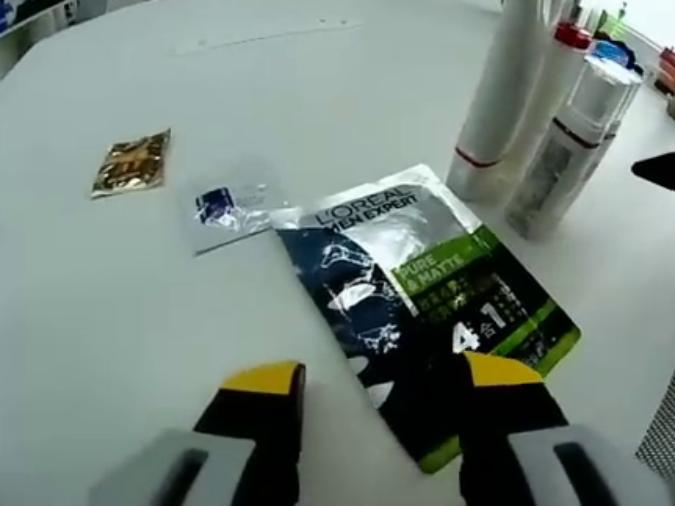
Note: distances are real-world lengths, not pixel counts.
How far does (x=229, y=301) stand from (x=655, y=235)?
362 millimetres

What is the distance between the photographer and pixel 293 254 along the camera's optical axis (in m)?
0.179

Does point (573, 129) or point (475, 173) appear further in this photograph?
point (475, 173)

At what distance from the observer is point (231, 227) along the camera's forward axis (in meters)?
0.190

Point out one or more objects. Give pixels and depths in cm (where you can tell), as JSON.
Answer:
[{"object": "tall white squeeze tube", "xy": [505, 68], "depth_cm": 13.6}, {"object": "small gold foil sachet", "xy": [130, 163], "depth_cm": 21.7}, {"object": "round white bench", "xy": [58, 303]}, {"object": "flat dark-blue-and-green printed pouch", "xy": [422, 290], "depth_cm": 16.8}]

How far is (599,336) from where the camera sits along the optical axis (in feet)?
0.507

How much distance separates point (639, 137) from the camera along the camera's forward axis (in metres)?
0.336

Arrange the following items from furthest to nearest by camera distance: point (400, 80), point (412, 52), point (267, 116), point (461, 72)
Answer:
point (412, 52) > point (461, 72) > point (400, 80) > point (267, 116)

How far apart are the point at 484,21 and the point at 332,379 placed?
0.852 m

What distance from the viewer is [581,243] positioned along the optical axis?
198mm

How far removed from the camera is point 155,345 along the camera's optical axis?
5.71 inches

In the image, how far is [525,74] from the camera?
13.6cm

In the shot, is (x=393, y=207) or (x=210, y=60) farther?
(x=210, y=60)

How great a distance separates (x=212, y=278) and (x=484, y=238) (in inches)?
6.30

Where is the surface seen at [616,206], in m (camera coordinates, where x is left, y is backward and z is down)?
(-0.260, -0.228, -0.035)

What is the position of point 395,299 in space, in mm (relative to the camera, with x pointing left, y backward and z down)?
(-29, -164, 24)

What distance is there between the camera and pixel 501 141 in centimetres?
17.5

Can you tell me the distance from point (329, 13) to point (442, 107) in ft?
1.197
